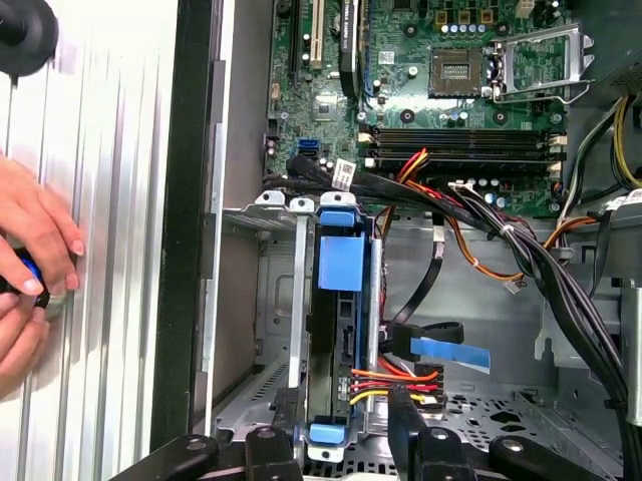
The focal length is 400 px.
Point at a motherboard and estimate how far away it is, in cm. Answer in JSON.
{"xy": [379, 80], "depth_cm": 33.7}
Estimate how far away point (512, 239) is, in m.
0.25
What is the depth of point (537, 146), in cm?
31.3
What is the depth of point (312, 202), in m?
0.20
